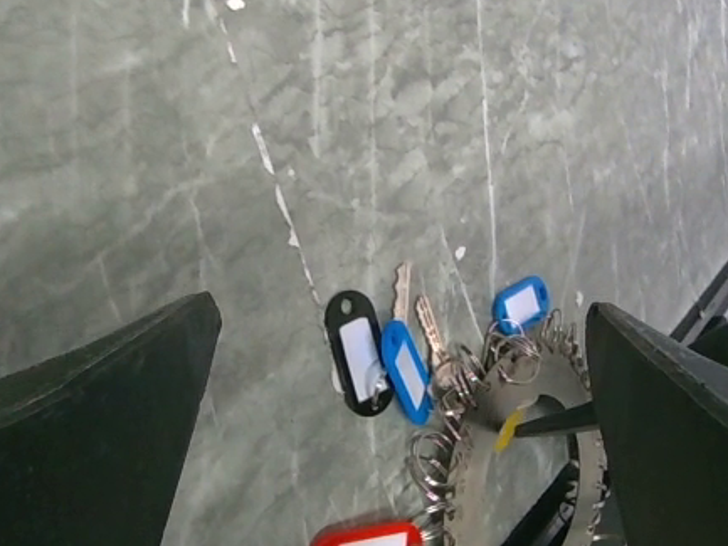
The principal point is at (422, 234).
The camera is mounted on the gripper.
How is the blue tag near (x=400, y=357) positioned relative to the gripper's fingertips? Answer with x, y, z in centimetres, where the camera axes are x right, y down, z forward. (-0.3, 3.0, 10.6)
